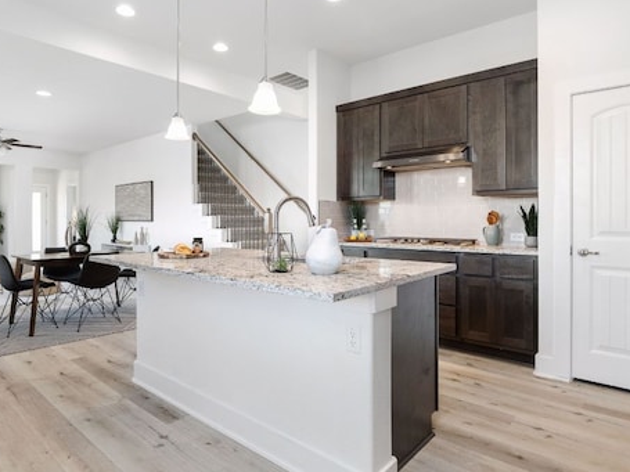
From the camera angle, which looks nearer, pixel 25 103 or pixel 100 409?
pixel 100 409

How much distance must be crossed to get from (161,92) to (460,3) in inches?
139

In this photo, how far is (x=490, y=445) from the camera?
231 centimetres

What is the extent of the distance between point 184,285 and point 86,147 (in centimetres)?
828

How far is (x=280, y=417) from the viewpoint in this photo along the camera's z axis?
2.12 meters

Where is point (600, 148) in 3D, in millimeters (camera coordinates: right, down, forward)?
(1943, -597, 3116)

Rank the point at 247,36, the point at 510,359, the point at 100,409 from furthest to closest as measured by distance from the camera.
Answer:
the point at 247,36 → the point at 510,359 → the point at 100,409

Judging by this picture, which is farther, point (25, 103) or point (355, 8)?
point (25, 103)

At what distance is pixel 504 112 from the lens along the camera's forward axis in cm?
382

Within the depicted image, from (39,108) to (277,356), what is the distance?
6.03m

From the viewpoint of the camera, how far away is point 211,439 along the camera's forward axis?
2.29 metres

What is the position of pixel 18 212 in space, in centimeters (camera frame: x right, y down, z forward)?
(-641, -51, 907)

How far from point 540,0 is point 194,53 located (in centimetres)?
345

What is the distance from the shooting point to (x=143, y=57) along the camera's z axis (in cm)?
459

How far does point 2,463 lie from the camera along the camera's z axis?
6.55 feet

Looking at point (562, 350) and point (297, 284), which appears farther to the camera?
point (562, 350)

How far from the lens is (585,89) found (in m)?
3.16

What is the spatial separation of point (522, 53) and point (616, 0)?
1.15 metres

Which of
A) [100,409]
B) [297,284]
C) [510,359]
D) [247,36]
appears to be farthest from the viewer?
[247,36]

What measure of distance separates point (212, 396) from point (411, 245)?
2.45 meters

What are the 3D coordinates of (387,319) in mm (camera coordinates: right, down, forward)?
(299, 350, 1860)

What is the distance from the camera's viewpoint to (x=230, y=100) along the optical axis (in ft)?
18.7

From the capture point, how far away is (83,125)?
724 cm
